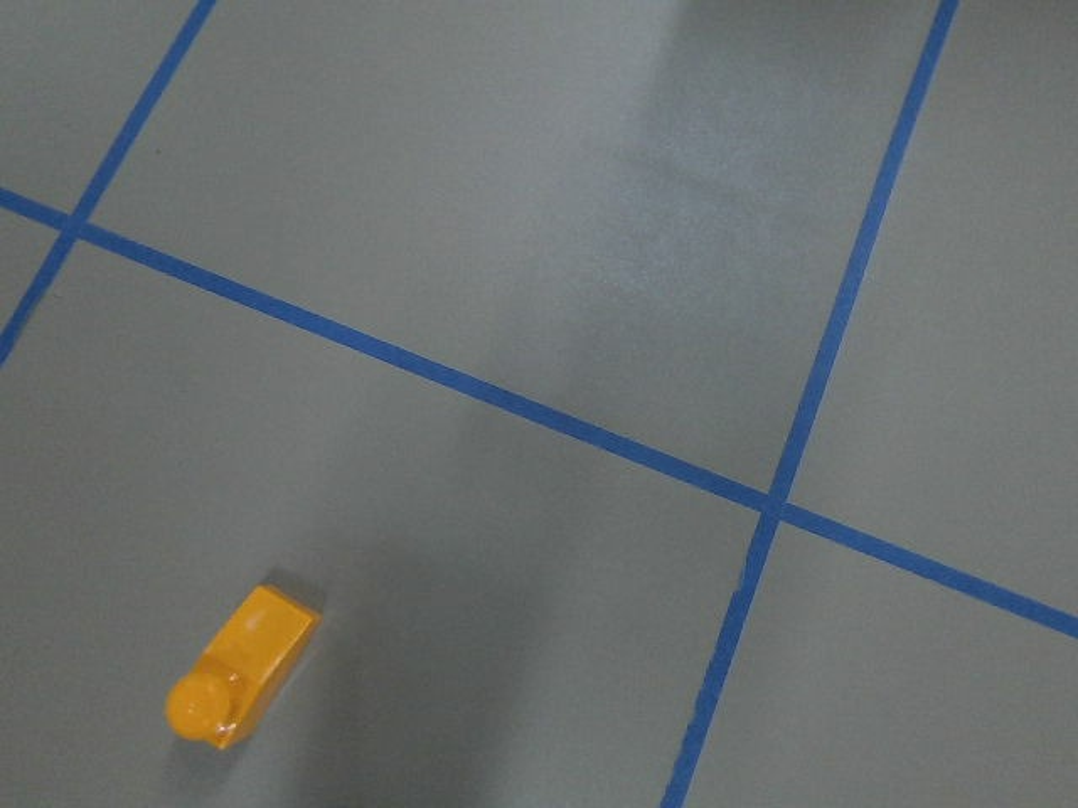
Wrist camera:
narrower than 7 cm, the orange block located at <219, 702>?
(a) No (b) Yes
b

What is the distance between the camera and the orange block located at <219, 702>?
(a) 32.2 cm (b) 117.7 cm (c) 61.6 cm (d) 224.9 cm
a

